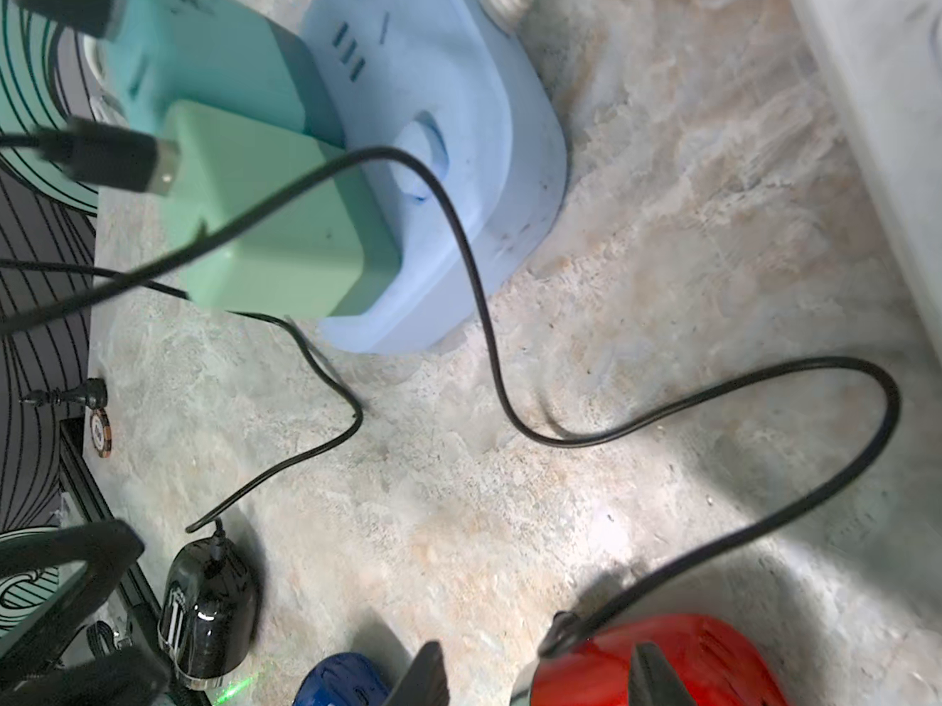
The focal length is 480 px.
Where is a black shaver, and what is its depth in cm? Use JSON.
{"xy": [210, 611], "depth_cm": 25.0}
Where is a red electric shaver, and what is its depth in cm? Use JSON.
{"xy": [707, 685], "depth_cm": 10.0}
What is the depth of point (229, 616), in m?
0.254
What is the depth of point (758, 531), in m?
0.114
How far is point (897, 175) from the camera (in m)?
0.073
